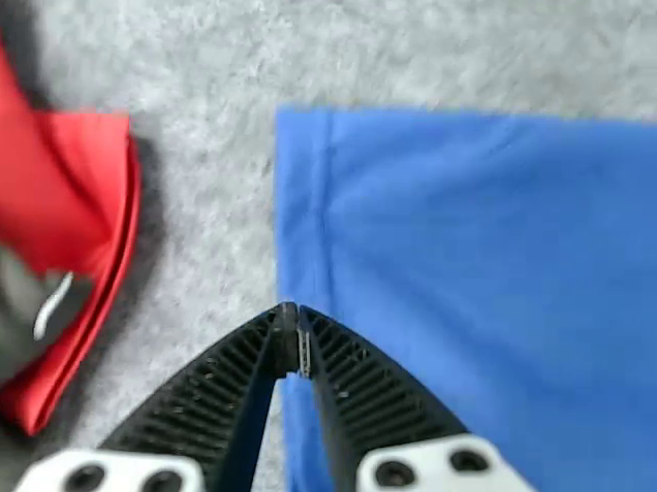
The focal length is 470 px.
Of the spot at <485, 404> and the red shirt at pixel <74, 204>, is the latter farther from the camera? Answer yes or no.

No.

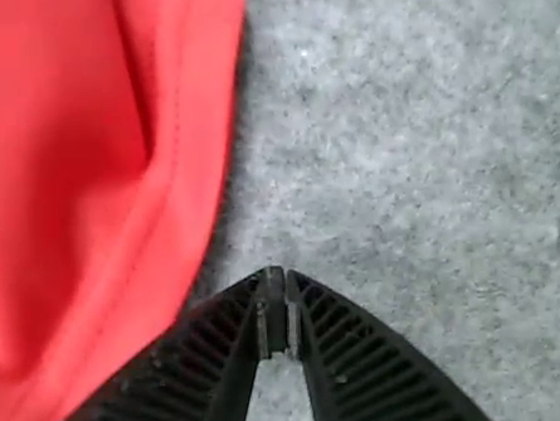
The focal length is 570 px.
Of the grey felt-like table cover at pixel <486, 85> and the spot at <79, 93>, is the latter farther from the camera? Answer yes or no.

No.

